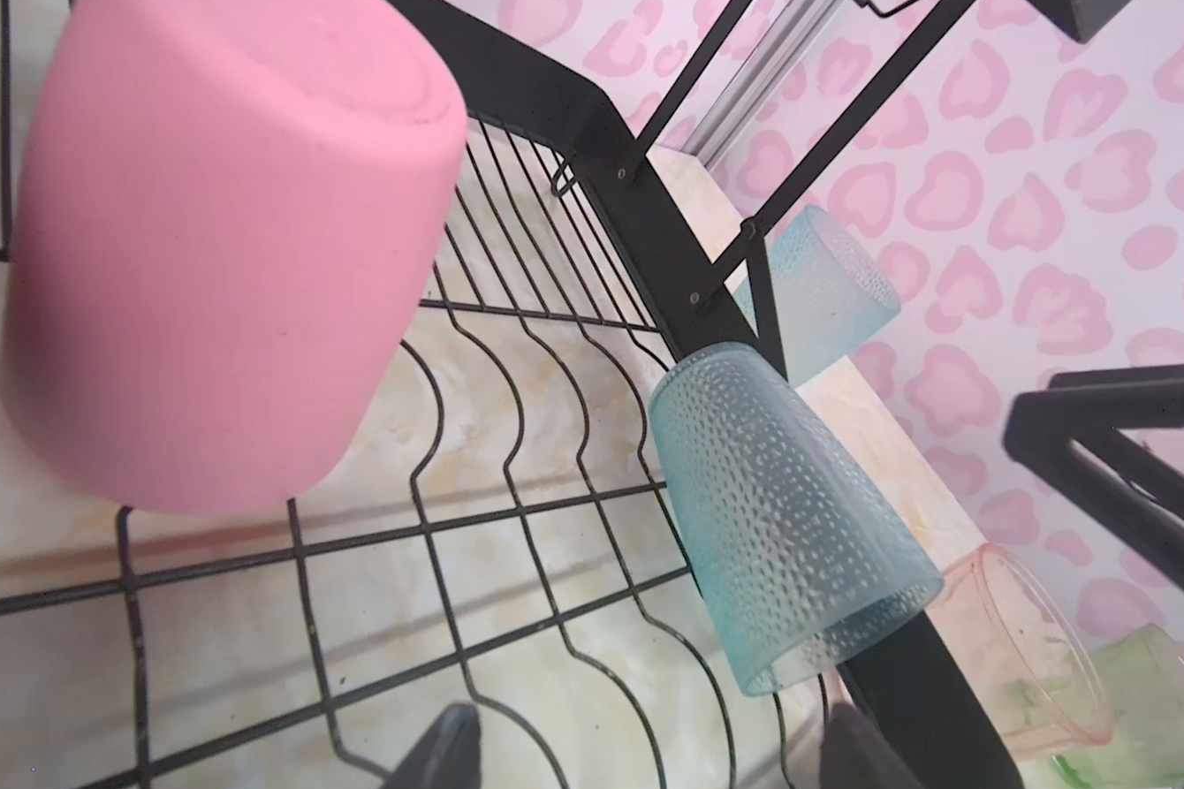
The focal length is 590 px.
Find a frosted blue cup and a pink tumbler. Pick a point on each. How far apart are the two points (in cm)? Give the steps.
Frosted blue cup: at (812, 565), depth ~ 19.2 cm
Pink tumbler: at (246, 142), depth ~ 9.1 cm
Gap across the image ~ 14.4 cm
Depth gap = 19.2 - 9.1 = 10.1 cm
Total distance = sqrt(gap across the image**2 + depth gap**2) = sqrt(14.4**2 + 10.1**2) = 17.6 cm
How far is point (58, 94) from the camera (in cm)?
9.5
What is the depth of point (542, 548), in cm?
22.6
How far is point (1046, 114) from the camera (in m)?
0.536
